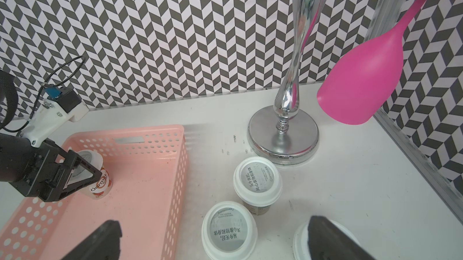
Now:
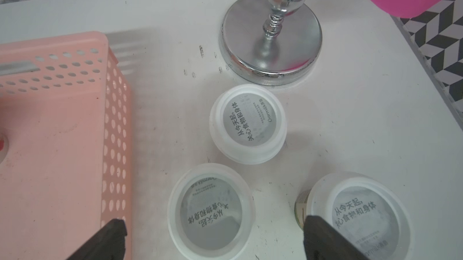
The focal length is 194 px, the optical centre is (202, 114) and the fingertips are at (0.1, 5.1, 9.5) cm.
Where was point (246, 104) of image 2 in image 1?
[256, 168]
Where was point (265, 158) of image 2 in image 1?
[266, 202]
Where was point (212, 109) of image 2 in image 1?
[235, 170]
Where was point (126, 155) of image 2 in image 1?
[180, 199]
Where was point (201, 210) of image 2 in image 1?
[222, 229]
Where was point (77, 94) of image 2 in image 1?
[156, 159]
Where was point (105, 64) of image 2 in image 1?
[180, 141]
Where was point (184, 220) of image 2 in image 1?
[211, 231]
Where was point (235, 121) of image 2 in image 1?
[249, 178]
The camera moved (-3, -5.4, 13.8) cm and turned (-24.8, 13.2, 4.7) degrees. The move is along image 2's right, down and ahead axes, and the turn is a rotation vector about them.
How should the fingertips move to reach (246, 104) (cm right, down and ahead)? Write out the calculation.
Same point in image 1: (256, 168)
Lens distortion: small
Corrected for the turn = (256, 168) rotated by (24.8, -13.2, -4.7) degrees = (209, 79)
Shift in x = 209 − 246 = -37 px
Pixels from centre = 209 − 202 = 7 px
Depth = (focal length × move right − pixels from centre × move ahead) / shift = (194 × (-3) − 7 × 13.8) / (-37) = (-582 − 96.6) / (-37) = -678.6 / (-37) = 18.3 cm
Right of the camera = (x − centre x) × depth / focal length = (246 − 202) × 18.3 / 194 = 4.2 cm
Down from the camera = (y − centre y) × depth / focal length = (104 − 114) × 18.3 / 194 = -0.9 cm
Offset = (right, down, depth) − fingertips = (4.2, -0.9, 18.3) − (0.1, 5.1, 9.5) = (4.1, -6.0, 8.8) cm
Between the fingers? no
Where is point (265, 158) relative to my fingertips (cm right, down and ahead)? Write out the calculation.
Same point in image 1: (266, 202)
Lens distortion: small, but non-square pixels can throw off triangulation
Depth by eye ≈ 17.3 cm
Right of the camera ≈ 5.6 cm
Down from the camera ≈ 3.7 cm
Offset = (right, down, depth) − fingertips = (5.6, 3.7, 17.3) − (0.1, 5.1, 9.5) = (5.5, -1.4, 7.8) cm
Between the fingers? no
